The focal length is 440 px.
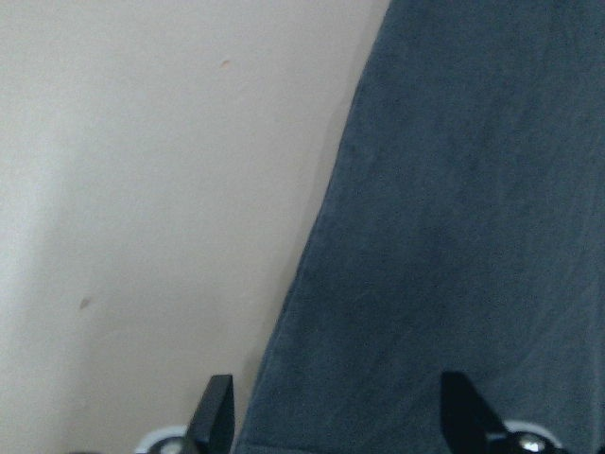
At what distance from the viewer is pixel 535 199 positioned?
0.244 m

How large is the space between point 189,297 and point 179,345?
22mm

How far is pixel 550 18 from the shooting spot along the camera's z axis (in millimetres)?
263

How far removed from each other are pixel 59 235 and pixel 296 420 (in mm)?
133

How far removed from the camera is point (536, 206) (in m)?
0.243

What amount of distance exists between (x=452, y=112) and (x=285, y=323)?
14.3 cm

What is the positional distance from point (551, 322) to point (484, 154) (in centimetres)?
9.6

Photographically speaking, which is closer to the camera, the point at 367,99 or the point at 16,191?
the point at 16,191

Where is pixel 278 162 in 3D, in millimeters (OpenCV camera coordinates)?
(-12, -34, 223)

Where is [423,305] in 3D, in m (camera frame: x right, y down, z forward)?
(0.060, 0.037, 0.217)

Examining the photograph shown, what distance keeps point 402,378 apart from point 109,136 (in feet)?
0.583

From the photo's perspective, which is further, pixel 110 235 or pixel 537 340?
pixel 537 340

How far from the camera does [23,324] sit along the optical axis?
185 millimetres

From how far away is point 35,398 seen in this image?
0.183m

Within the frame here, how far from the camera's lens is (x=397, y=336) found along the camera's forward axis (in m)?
0.211

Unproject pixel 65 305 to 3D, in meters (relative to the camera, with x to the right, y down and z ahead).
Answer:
(-0.103, 0.033, 0.191)

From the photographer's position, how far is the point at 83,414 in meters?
0.186

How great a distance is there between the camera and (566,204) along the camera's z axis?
9.75 inches

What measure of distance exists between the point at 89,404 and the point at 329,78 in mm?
194

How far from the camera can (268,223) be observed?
21.8 centimetres

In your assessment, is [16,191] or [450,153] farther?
[450,153]
